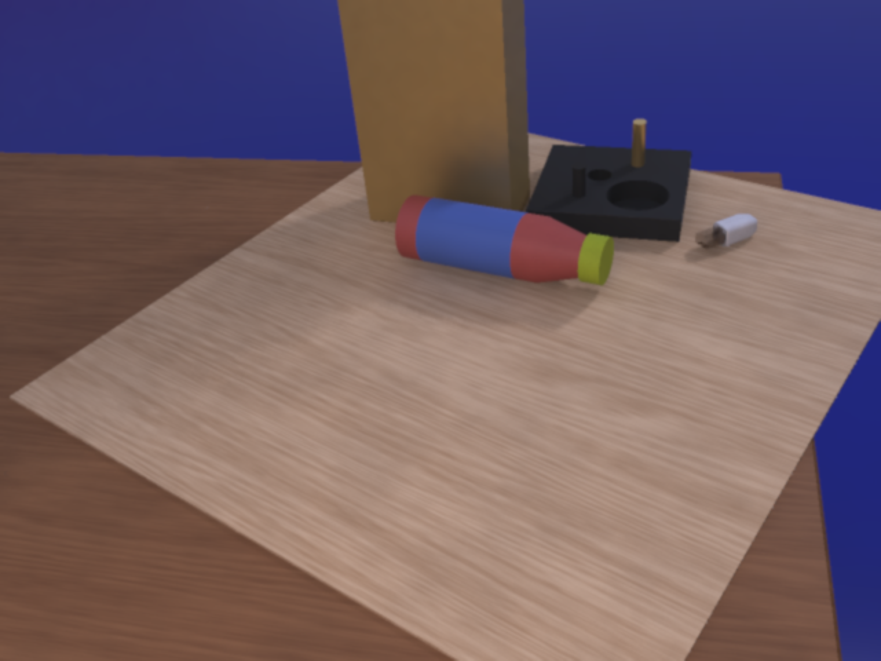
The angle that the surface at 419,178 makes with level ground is 90°.
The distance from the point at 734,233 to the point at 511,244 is 15.0cm.
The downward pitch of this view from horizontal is 37°.
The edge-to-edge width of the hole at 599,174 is 1.8cm.
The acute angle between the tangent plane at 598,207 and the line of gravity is 89°.
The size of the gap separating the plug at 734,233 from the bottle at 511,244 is 6.4cm.
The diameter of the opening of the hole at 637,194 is 4.3cm.
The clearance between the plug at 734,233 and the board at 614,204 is 1.1cm.
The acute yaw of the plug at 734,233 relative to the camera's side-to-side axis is 26°.
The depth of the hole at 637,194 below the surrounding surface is 1.5cm.
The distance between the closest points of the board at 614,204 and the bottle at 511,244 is 2.9cm.
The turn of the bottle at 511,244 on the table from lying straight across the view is 26°.
